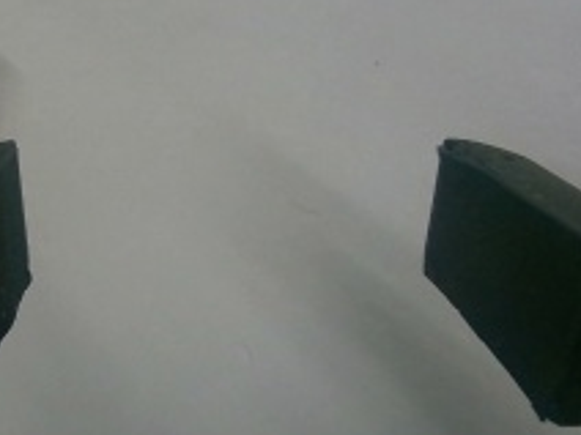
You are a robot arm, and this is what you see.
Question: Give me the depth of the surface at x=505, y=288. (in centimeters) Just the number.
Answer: 9.2

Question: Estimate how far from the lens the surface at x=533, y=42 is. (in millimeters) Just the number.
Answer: 166

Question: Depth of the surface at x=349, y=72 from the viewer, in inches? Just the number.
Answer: 6.9

